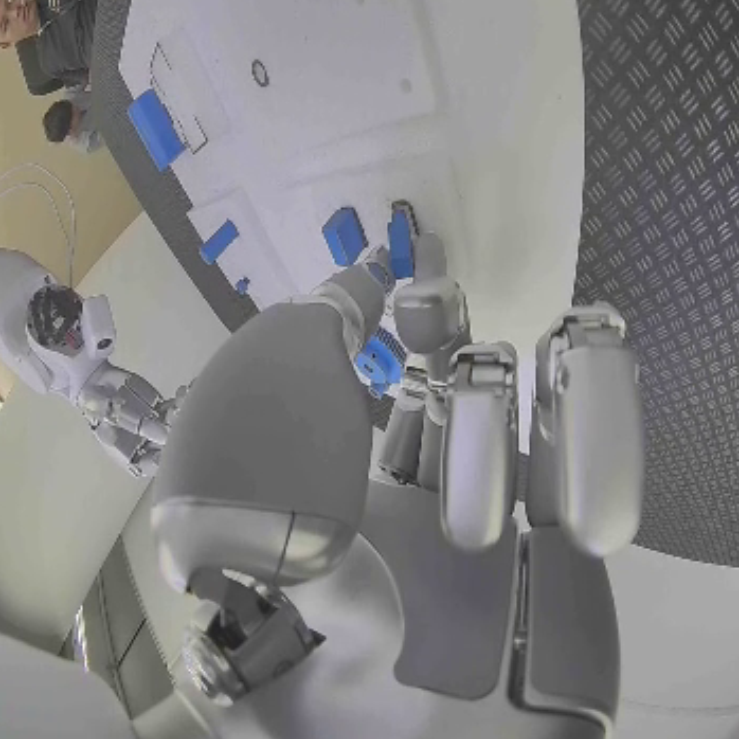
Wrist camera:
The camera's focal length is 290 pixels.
- Is the spot @ (375, 365) nearer than 0.1 m to the camera or not?
= no
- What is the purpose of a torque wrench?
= A torque wrench is used to tighten a fastener to a specified torque.
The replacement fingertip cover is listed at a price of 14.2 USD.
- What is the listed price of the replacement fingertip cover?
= 14.2 USD
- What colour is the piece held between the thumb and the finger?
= The piece is blue.
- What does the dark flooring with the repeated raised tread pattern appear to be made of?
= It appears to be made of metal or a hard rubber-like material.
- Less than 0.2 m from the camera: is that where point (322, 96) is?
= yes
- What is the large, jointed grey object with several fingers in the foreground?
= A robotic hand
